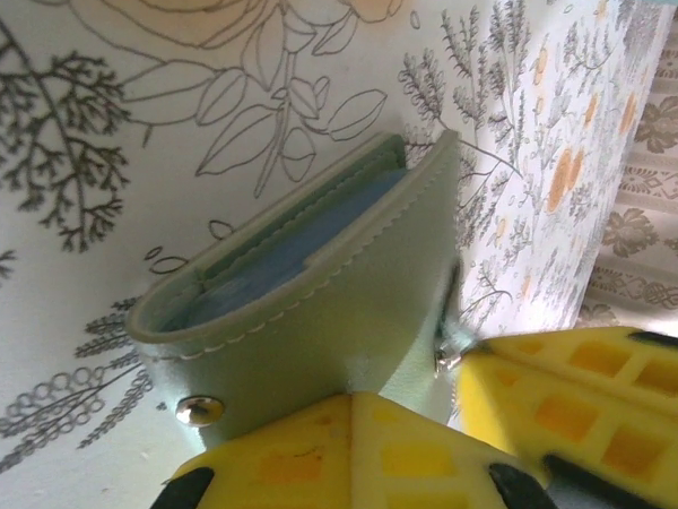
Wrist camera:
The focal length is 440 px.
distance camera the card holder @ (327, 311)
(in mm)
That's 73 millimeters.

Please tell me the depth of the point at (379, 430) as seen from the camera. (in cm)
About 7.4 centimeters from the camera.

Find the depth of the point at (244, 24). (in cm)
I'd say 6.5 centimeters.

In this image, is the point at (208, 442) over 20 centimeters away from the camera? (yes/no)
no

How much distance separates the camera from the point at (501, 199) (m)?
Estimated at 0.185 meters.

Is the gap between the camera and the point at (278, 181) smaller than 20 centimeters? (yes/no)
yes

